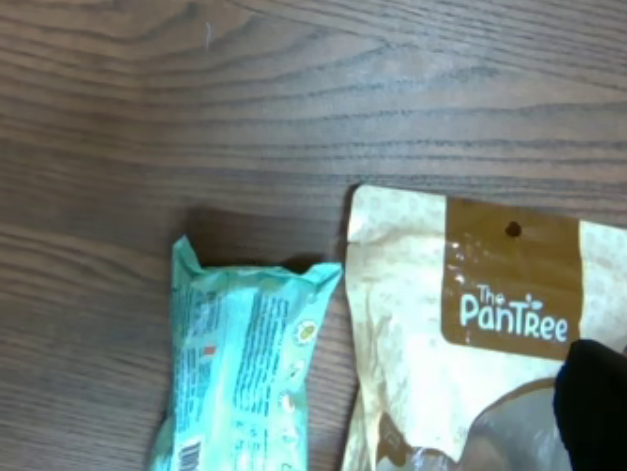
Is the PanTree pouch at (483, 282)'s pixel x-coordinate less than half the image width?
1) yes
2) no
2)

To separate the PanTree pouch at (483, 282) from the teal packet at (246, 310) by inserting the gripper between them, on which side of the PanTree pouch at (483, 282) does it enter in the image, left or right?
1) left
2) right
1)

